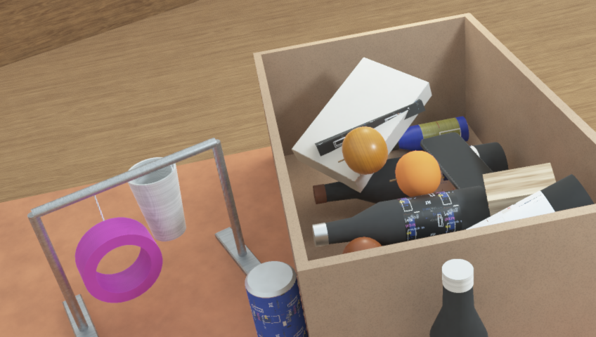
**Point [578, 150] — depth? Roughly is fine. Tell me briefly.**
About 0.9 m from the camera.

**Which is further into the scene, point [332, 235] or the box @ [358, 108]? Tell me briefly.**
That would be the box @ [358, 108].

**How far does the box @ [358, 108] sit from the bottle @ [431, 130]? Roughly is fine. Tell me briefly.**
roughly 0.2 m

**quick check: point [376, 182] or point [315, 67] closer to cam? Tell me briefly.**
Should be point [376, 182].

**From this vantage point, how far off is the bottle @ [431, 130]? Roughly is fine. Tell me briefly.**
The camera is 1.2 m from the bottle @ [431, 130].

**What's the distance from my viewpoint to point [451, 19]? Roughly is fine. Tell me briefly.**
1.2 m from the camera.

